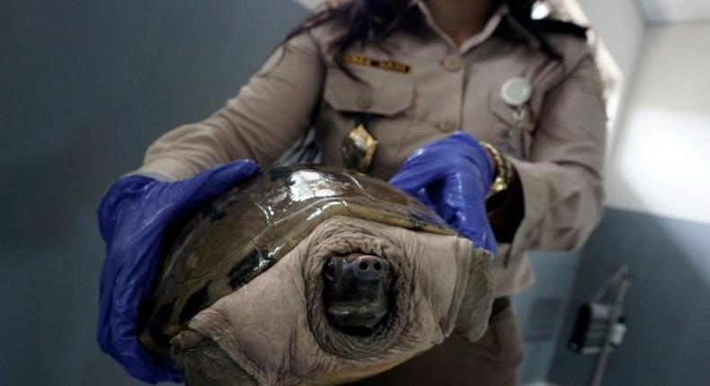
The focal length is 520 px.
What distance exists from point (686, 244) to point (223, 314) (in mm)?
2063

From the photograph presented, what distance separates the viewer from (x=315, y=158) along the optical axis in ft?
2.94

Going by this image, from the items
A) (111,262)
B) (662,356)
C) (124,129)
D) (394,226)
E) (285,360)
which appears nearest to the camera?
(285,360)

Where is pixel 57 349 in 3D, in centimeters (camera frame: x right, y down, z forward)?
(-46, 24, 80)

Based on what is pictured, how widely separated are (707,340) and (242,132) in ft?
6.14

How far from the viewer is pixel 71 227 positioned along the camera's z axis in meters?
0.78

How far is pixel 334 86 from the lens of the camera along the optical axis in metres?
0.76

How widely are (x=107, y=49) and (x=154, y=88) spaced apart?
0.10 meters

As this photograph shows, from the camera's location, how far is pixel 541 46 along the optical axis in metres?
0.76

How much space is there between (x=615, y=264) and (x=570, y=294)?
24cm

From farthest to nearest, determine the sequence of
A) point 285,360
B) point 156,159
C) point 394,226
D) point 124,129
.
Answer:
point 124,129 → point 156,159 → point 394,226 → point 285,360

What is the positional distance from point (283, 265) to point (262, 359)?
72mm

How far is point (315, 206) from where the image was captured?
452 mm

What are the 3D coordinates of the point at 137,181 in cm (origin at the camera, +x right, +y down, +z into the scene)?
(-26, -1, 61)

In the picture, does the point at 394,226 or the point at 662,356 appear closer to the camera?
the point at 394,226

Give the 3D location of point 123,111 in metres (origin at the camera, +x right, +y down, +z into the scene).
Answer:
(-0.36, -0.13, 0.81)

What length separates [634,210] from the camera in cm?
211

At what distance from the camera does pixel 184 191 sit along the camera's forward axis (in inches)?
21.9

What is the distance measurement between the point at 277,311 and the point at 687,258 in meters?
2.03

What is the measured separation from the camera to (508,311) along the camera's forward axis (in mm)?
706

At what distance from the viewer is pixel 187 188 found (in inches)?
22.0

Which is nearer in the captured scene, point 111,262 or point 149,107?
point 111,262

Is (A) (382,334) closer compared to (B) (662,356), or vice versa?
(A) (382,334)
